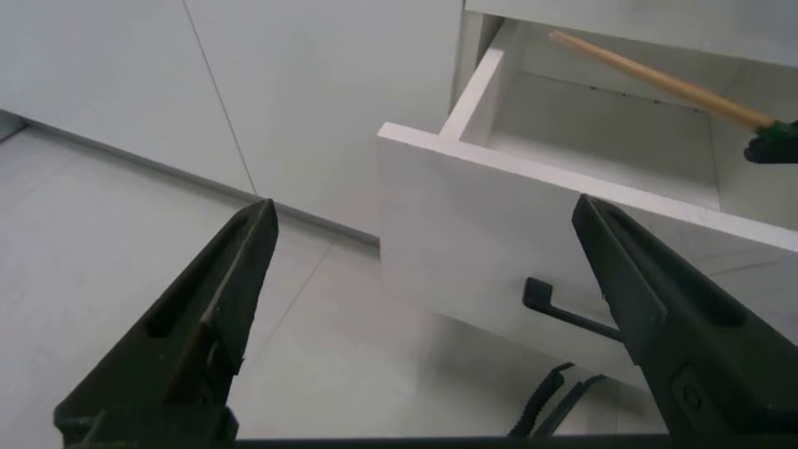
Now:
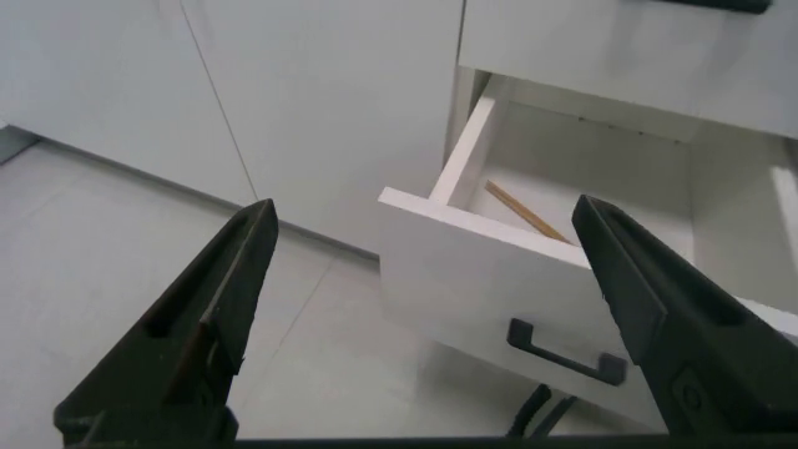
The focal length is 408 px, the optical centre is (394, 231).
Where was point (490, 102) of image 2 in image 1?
[499, 54]
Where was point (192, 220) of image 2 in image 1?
[187, 206]
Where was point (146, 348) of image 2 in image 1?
on the gripper
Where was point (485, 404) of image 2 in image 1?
[493, 394]
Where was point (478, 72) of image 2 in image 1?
[486, 18]
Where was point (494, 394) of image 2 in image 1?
[502, 384]
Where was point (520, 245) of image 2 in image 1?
[540, 180]
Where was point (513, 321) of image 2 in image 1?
[528, 280]
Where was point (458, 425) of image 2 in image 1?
[464, 416]
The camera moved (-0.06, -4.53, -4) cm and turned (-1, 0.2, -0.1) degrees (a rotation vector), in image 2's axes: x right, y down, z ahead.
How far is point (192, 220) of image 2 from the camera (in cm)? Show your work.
Match in image 1: (187, 206)
Lens distortion: small
Without the rotation = (187, 206) rotated by (1, -0.2, 0.1) degrees = (185, 198)
Parallax in y = 198 - 220 = -22 px
Pixels from centre = 198 - 231 = -33 px
Depth = (focal length × move down - pixels from centre × move ahead) / parallax = (408 × (-4.53) - (-33) × (-4)) / (-22) = (-1848.24 - 132) / (-22) = -1980.24 / (-22) = 90.0 cm
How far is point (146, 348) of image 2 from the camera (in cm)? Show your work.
Match in image 1: it moves with the camera, so can't triangulate
Depth by eye ≈ 7.5 cm
